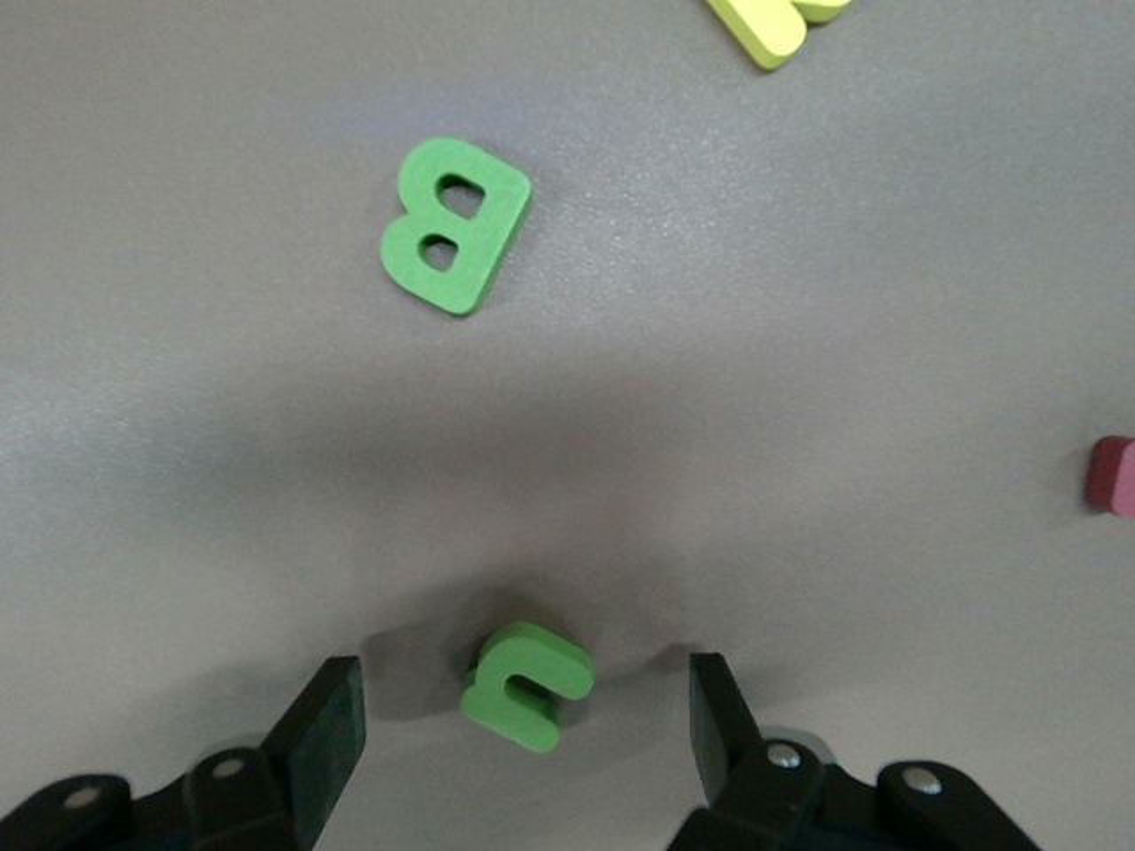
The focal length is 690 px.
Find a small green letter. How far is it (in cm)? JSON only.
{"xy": [527, 681], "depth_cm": 15.6}
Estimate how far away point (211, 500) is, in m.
0.147
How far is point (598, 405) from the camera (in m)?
0.146
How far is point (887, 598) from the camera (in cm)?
15.4
